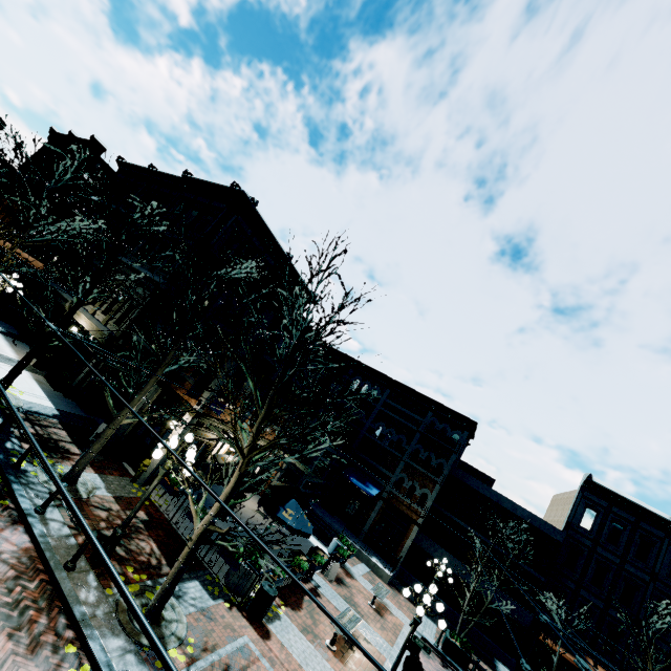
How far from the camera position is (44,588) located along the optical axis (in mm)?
7156

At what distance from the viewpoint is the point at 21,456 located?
32.1 ft

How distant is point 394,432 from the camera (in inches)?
1087

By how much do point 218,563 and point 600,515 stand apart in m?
26.5

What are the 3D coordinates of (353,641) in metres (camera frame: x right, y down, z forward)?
(0.11, 1.88, 2.06)

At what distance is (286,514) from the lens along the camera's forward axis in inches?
539

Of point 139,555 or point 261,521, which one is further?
point 261,521

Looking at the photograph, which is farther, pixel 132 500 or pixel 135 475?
pixel 135 475

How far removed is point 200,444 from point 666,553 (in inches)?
1185

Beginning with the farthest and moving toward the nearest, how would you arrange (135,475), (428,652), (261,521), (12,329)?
1. (12,329)
2. (261,521)
3. (135,475)
4. (428,652)

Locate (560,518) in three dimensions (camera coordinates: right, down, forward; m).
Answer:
(20.05, 16.31, 29.91)

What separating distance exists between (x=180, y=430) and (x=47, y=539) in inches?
231

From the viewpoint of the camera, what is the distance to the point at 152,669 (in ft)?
22.6

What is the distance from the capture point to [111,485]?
1204 centimetres

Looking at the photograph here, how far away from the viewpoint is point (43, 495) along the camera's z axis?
372 inches

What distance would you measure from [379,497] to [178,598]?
62.4 feet

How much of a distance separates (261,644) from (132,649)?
156 inches

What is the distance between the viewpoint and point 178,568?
800 cm

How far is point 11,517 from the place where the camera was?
8.30m

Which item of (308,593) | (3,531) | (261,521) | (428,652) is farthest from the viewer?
(261,521)

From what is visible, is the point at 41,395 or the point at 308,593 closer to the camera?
the point at 308,593

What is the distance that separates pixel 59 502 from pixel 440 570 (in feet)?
57.3

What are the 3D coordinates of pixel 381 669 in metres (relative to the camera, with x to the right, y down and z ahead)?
(0.27, 1.95, 1.96)
